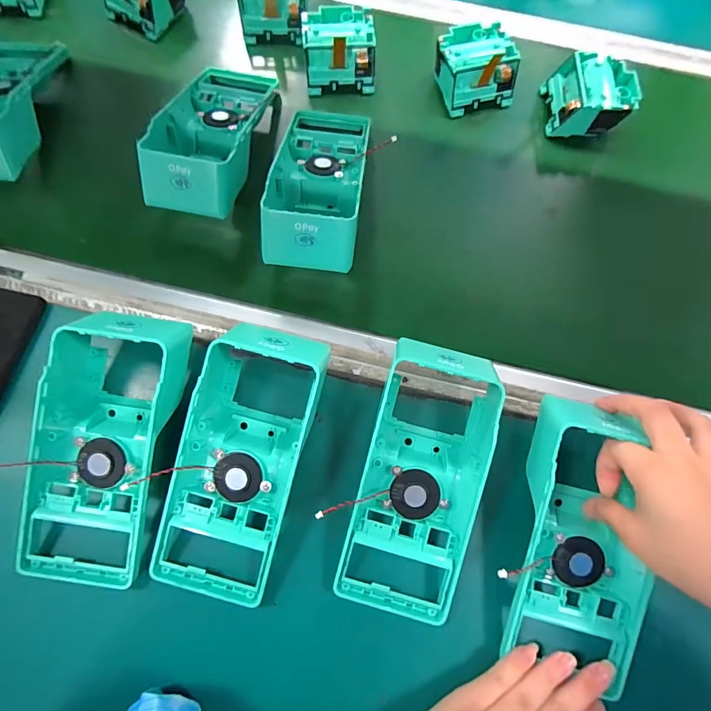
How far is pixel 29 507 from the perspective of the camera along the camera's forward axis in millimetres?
273

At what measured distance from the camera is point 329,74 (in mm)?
424

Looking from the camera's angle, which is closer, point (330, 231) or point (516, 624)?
point (516, 624)

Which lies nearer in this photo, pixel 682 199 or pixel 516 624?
pixel 516 624

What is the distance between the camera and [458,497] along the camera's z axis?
284mm

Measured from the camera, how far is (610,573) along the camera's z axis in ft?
0.91

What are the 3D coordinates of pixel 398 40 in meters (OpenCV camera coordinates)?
(0.051, -0.371, 0.468)

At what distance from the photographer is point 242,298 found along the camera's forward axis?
35.8 centimetres

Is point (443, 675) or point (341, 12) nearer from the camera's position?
point (443, 675)

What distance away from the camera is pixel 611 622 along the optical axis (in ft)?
0.88

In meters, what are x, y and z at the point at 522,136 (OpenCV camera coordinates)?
(0.181, -0.236, 0.429)

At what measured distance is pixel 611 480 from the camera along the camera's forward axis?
0.27 meters

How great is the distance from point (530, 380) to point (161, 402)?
292 mm

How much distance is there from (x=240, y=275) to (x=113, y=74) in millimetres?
305

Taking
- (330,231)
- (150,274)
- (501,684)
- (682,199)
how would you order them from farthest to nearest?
(682,199) → (150,274) → (330,231) → (501,684)

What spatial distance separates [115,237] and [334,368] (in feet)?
0.80

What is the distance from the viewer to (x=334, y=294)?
0.36 metres

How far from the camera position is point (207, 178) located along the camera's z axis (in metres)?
0.34

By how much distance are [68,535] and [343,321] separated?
0.26 metres

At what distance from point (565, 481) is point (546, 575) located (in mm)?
68

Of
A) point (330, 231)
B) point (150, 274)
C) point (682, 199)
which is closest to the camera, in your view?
point (330, 231)

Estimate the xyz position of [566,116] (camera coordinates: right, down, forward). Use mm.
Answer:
(219, -249, 413)

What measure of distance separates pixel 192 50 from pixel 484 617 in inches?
25.45
